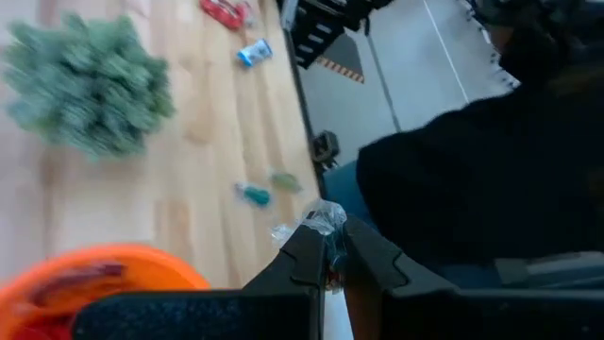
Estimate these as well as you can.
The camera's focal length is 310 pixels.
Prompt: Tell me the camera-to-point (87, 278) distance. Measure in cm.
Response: 23.5 centimeters

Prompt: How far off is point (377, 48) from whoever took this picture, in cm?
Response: 284.7 centimeters

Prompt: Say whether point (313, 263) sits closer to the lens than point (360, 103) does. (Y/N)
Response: Y

